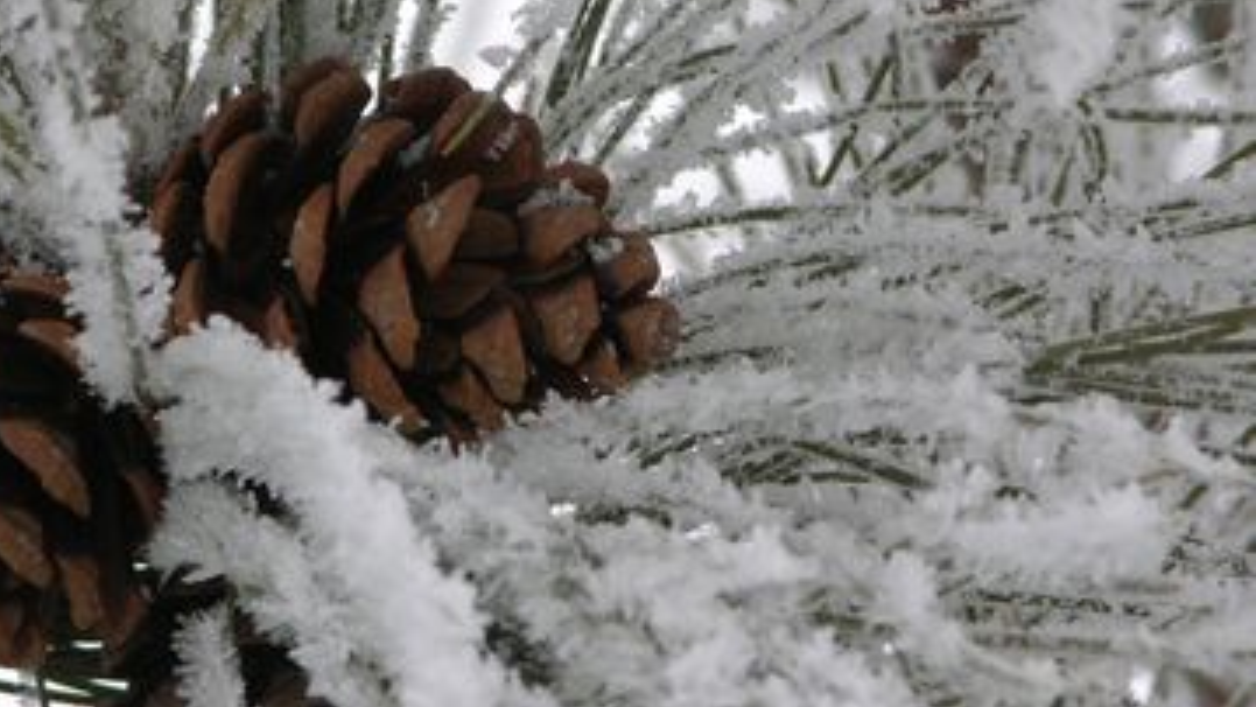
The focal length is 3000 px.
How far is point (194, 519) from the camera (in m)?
0.439
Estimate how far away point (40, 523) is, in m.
0.439
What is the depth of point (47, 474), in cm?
43.4
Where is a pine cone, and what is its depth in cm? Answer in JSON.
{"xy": [411, 250], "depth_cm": 44.5}
